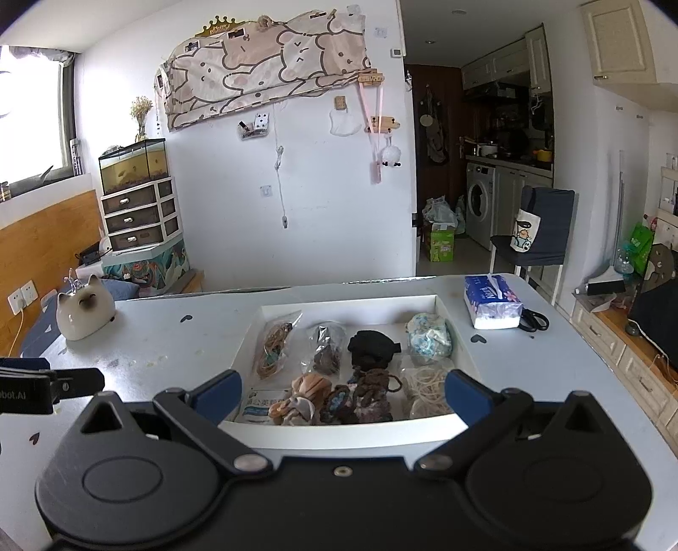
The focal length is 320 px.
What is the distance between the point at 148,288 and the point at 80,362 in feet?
2.696

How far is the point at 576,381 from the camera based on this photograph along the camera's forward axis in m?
0.373

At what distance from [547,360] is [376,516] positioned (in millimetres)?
506

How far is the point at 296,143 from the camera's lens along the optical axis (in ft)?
4.245

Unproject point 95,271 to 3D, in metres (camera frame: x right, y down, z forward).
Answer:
(-1.229, -0.111, 1.184)

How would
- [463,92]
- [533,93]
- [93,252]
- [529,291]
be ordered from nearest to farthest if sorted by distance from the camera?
[529,291]
[93,252]
[533,93]
[463,92]

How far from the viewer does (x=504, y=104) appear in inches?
103.46

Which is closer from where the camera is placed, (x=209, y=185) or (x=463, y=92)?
(x=209, y=185)

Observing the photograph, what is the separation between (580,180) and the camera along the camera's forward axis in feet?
4.569

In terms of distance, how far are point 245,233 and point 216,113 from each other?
612mm

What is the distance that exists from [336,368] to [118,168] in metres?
1.428

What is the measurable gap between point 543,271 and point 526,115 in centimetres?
169.4

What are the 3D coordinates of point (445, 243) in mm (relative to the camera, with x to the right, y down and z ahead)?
(871, -450, 2669)

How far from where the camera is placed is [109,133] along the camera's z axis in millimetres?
1165

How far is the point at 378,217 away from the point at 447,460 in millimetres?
1472

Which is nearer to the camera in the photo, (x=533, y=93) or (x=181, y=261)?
(x=181, y=261)

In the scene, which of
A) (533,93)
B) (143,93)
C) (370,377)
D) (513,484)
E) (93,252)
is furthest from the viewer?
(533,93)

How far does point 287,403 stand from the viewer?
1.207ft

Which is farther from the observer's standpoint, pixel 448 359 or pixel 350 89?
pixel 350 89

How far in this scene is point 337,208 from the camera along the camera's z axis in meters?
1.443

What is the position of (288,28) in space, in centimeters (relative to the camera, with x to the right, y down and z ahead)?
(-25.8, -118.3, 101.1)

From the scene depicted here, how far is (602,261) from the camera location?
4.781 ft

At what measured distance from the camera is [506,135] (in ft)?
8.889
